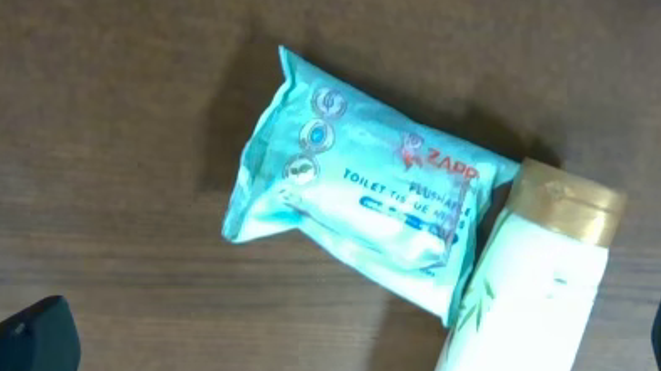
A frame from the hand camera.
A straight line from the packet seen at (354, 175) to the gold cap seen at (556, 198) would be 8.8 centimeters long.
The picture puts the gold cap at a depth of 23.3 centimeters.
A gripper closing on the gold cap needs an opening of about 2.5 centimeters.
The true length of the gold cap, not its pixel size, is 4.9 centimeters.
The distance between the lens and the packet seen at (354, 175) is 22.1 centimeters.
